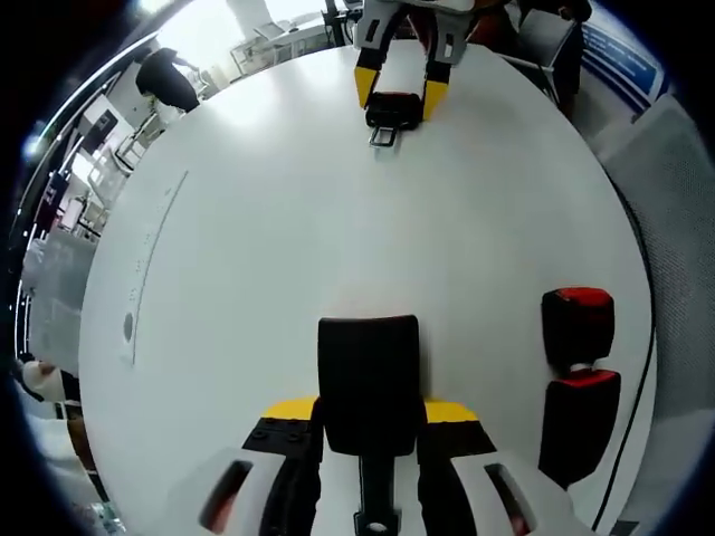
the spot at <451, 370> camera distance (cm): 12.6
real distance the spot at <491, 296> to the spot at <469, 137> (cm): 15.3
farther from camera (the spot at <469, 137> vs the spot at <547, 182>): spot at <469, 137>
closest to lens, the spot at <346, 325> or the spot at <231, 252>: spot at <346, 325>
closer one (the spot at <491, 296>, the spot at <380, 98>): spot at <491, 296>
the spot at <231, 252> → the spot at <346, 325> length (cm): 13.8
